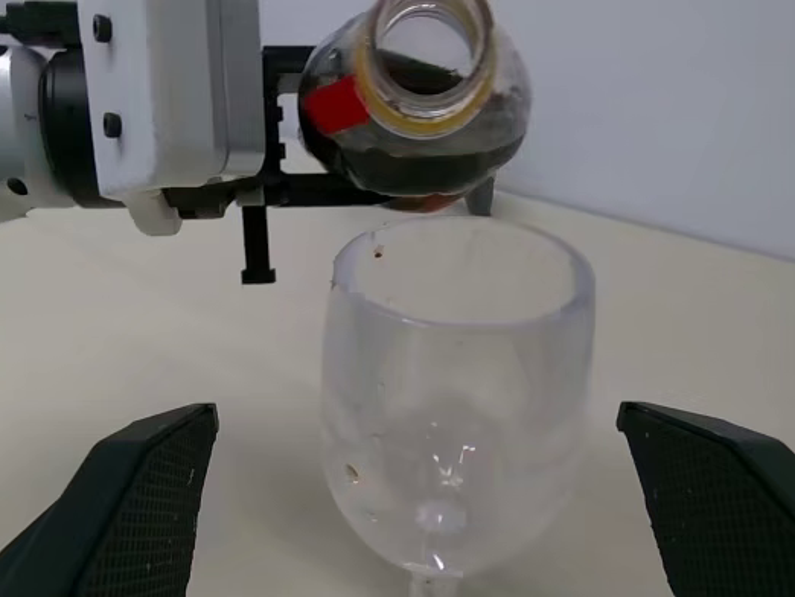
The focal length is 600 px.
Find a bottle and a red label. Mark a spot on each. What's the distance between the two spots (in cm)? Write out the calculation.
Bottle: at (415, 98), depth: about 13.8 cm
Red label: at (332, 107), depth: about 15.2 cm
Gap in the image plane: about 2.0 cm
Depth gap = 15.2 - 13.8 = 1.4 cm
Total distance = sqrt(gap in the image plane^2 + depth gap^2) = sqrt(2.0^2 + 1.4^2) = 2.4 cm
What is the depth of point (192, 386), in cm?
37.9
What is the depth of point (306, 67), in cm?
16.1
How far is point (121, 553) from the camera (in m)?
0.07
